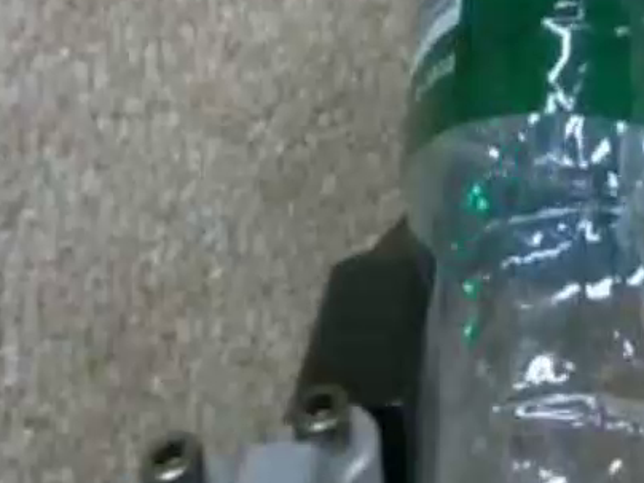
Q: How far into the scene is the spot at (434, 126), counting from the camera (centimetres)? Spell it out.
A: Ten centimetres
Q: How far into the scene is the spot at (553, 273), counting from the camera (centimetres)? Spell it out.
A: Nine centimetres
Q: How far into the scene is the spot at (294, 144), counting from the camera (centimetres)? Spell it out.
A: Fifteen centimetres
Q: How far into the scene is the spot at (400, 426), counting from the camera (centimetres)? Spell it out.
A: Nine centimetres
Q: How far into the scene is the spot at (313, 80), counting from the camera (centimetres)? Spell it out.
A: Sixteen centimetres
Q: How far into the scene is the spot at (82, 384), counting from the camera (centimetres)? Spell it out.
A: Fifteen centimetres
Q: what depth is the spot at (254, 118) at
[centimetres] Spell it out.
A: Sixteen centimetres
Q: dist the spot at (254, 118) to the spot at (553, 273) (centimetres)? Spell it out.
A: Eight centimetres
